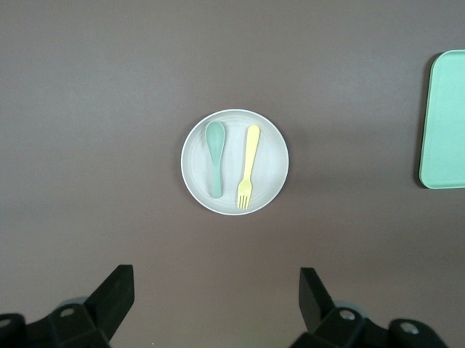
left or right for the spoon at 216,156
left
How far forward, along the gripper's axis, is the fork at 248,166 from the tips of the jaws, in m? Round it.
0.38 metres
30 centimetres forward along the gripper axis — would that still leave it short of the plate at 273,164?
yes
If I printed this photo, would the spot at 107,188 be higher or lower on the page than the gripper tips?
higher
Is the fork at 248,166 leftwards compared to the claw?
no
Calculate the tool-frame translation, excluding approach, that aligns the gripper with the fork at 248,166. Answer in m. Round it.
right 0.04 metres and up 0.05 metres
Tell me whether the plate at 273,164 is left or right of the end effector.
right
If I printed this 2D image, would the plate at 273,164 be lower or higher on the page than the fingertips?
higher
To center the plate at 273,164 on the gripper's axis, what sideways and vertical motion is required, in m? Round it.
right 0.08 metres and up 0.05 metres
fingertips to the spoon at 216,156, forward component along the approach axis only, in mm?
369 millimetres
